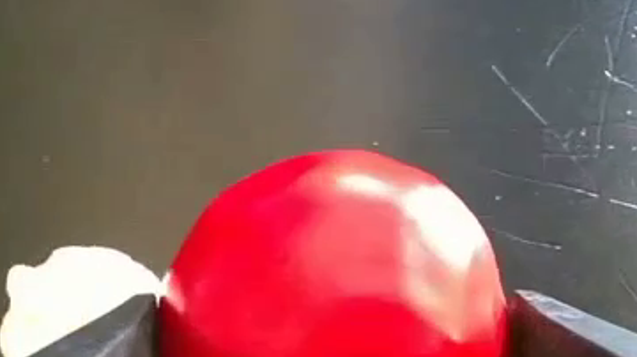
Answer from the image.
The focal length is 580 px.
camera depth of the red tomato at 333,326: 8.6 cm
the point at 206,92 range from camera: 16.4 cm
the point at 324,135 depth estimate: 16.0 cm
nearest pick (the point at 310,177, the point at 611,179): The point at 310,177
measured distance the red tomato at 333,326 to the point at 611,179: 10.6 cm
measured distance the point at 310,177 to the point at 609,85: 11.2 cm
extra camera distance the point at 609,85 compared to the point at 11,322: 2.9 cm
